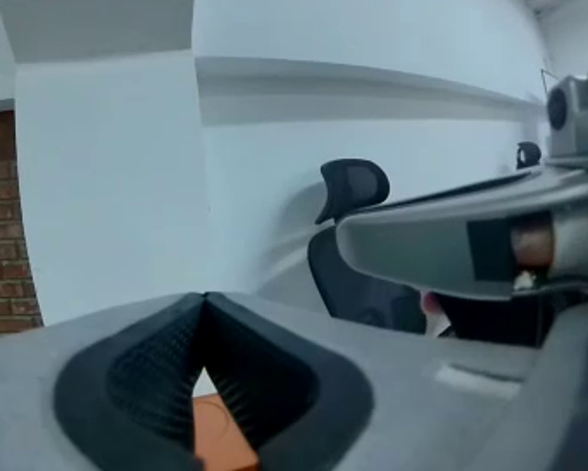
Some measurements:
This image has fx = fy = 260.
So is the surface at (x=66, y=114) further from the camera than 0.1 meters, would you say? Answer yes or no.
Yes.

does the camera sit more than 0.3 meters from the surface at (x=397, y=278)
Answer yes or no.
No.

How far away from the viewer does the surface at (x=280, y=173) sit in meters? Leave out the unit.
0.824

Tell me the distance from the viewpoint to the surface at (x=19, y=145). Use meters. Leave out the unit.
0.302

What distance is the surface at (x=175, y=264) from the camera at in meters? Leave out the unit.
0.535

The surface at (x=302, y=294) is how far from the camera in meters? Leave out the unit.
0.980

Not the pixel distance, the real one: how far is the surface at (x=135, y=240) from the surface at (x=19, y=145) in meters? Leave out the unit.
0.323

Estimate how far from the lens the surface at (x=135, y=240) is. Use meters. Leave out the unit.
0.478

